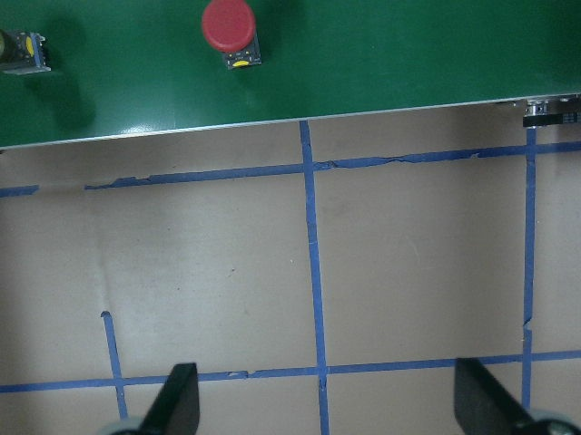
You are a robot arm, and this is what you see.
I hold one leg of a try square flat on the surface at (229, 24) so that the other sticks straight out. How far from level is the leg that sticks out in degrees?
Around 88 degrees
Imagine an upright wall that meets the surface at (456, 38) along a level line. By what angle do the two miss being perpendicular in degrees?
Around 2 degrees
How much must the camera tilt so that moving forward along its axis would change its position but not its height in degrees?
Around 80 degrees
